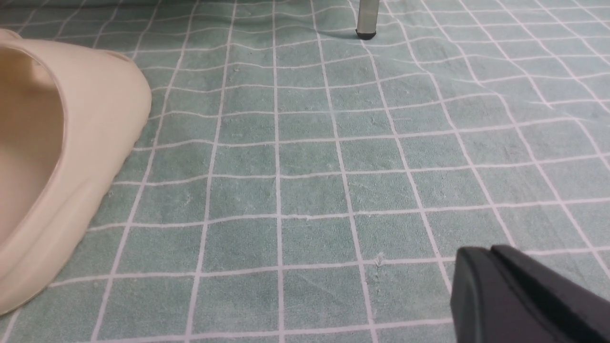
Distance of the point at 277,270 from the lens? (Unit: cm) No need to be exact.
I'd say 26 cm.

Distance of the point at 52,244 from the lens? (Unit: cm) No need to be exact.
I'd say 25 cm.

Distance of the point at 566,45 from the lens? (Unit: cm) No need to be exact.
I'd say 45 cm.

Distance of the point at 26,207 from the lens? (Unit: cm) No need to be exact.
I'd say 29 cm.

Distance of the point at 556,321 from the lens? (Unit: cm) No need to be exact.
I'd say 8 cm.

